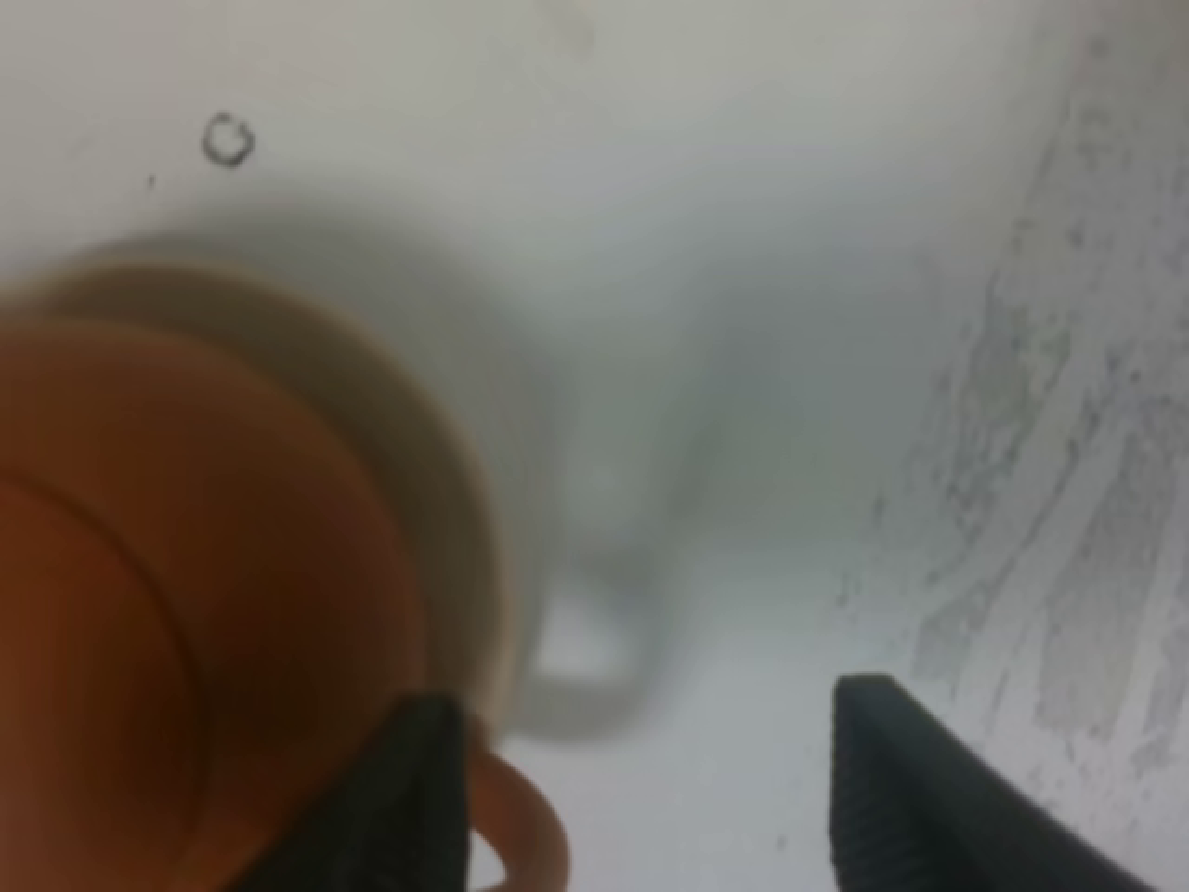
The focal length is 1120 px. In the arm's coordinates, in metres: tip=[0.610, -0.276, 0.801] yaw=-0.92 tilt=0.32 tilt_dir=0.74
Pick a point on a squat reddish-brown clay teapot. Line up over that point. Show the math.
Squat reddish-brown clay teapot: at (207, 616)
Where the gripper would land: (631, 622)
Error right in the image ~ -0.047 m
Error up in the image ~ 0.013 m
Image right, in the arm's axes = (cos(yaw), sin(yaw)) = (cos(-0.92), sin(-0.92)) = (0.606, -0.796)
Image up, in the arm's axes = (-sin(yaw), cos(yaw)) = (0.796, 0.606)
Move = error right * image right + error up * image up = -0.047 * (0.606, -0.796) + 0.013 * (0.796, 0.606) = (-0.018, 0.045) m
New position = tip + move = (0.610, -0.276) + (-0.018, 0.045) = (0.592, -0.231) m
Length of the move = sqrt((-0.018)**2 + 0.045**2) = 0.048 m
Lined up to begin with (within 0.02 m)? 0.048 >= 0.02, so no
